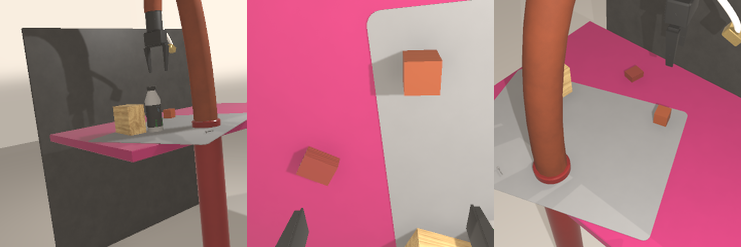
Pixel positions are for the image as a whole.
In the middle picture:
The block at x=422, y=72 sits 26.1 centimetres from the camera.
The point at x=377, y=16 is at a depth of 27.0 centimetres.
The point at x=373, y=37 lies at roughly 28.2 centimetres from the camera.
A straight line from the block at x=422, y=72 to the point at x=377, y=16 would be 7.4 centimetres long.
Comparing the point at x=253, y=40 with the point at x=417, y=191, the object at greater depth is the point at x=417, y=191.
The estimated distance from the point at x=373, y=37 to the point at x=253, y=40 is 13.0 centimetres.
